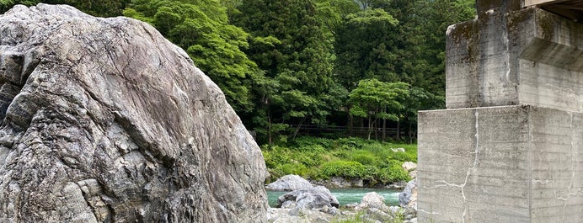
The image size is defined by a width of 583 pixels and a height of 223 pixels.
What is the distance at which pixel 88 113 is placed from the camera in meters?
5.38

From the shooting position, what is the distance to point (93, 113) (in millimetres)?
5432

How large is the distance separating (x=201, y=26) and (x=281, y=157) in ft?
28.9

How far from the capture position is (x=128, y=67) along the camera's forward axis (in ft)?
19.7

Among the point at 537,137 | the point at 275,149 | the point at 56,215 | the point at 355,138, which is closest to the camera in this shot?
the point at 56,215

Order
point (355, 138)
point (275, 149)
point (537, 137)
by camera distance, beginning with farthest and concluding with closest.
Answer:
1. point (355, 138)
2. point (275, 149)
3. point (537, 137)

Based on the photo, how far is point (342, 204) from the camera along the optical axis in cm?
1819

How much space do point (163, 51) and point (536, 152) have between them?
508cm

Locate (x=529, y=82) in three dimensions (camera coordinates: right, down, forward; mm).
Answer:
(3151, -390, 6249)

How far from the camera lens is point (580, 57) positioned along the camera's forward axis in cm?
668

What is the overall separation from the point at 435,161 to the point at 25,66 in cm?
555

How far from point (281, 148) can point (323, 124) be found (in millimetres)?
7864

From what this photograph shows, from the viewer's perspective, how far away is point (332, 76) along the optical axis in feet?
124

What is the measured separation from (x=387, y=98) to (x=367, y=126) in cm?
581

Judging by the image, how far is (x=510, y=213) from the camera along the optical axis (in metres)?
5.94

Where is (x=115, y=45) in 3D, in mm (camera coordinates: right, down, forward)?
(-2233, -835, 5993)

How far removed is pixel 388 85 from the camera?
3441 centimetres

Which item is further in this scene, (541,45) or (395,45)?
(395,45)

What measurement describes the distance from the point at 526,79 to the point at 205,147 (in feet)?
14.8

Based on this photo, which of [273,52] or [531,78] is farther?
[273,52]

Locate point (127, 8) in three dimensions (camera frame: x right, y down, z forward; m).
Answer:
(-8.73, -5.47, 25.11)

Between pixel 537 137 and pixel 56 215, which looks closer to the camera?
pixel 56 215

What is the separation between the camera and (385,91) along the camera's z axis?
3391 centimetres
